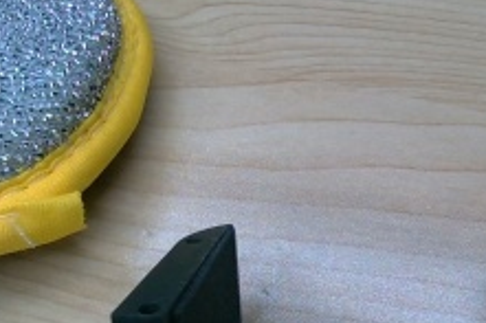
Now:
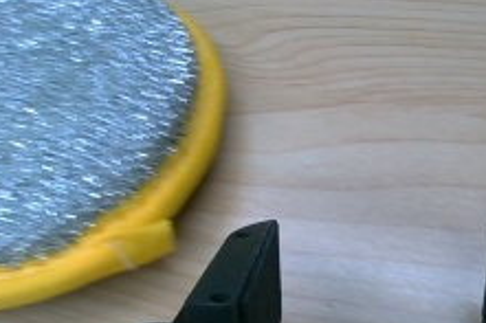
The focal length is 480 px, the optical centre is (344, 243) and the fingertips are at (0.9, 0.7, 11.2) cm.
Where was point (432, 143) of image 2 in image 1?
[378, 125]
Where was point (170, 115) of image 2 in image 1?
[85, 73]
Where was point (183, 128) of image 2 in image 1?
[100, 92]
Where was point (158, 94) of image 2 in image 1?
[72, 50]
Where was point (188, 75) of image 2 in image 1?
[107, 33]
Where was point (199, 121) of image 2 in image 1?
[119, 87]
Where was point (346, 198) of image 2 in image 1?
[285, 178]
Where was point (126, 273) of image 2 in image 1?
[24, 254]
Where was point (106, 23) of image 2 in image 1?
out of view
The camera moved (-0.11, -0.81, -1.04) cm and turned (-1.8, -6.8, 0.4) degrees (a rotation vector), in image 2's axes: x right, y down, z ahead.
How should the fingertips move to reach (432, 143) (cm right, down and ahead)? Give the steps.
In image 1: (378, 125)
Lens distortion: small
Without the rotation = (378, 125) rotated by (1.8, 6.8, -0.4) degrees = (436, 106)
Disparity in y = 106 − 143 = -37 px
Pixels from centre = 106 − 243 = -137 px
Depth = (focal length × move down − pixels from centre × move ahead) ÷ disparity = (480 × (-0.81) − (-137) × (-1.04)) ÷ (-37) = (-388.8 − 142.48) ÷ (-37) = -531.28 ÷ (-37) = 14.4 cm
Right of the camera = (x − centre x) × depth ÷ focal length = (432 − 344) × 14.4 ÷ 480 = 2.6 cm
Down from the camera = (y − centre y) × depth ÷ focal length = (143 − 243) × 14.4 ÷ 480 = -3.0 cm
From the fingertips = (right, down, depth) − fingertips = (2.6, -3.0, 14.4) − (0.9, 0.7, 11.2) = (1.7, -3.7, 3.2) cm
Between the fingers? no
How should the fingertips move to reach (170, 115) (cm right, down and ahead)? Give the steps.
In image 1: (85, 73)
Lens distortion: small
Without the rotation = (85, 73) rotated by (1.8, 6.8, -0.4) degrees = (151, 67)
Disparity in y = 67 − 115 = -48 px
Pixels from centre = 67 − 243 = -176 px
Depth = (focal length × move down − pixels from centre × move ahead) ÷ disparity = (480 × (-0.81) − (-176) × (-1.04)) ÷ (-48) = (-388.8 − 183.04) ÷ (-48) = -571.84 ÷ (-48) = 11.9 cm
Right of the camera = (x − centre x) × depth ÷ focal length = (170 − 344) × 11.9 ÷ 480 = -4.3 cm
Down from the camera = (y − centre y) × depth ÷ focal length = (115 − 243) × 11.9 ÷ 480 = -3.2 cm
From the fingertips = (right, down, depth) − fingertips = (-4.3, -3.2, 11.9) − (0.9, 0.7, 11.2) = (-5.2, -3.9, 0.7) cm
Between the fingers? no
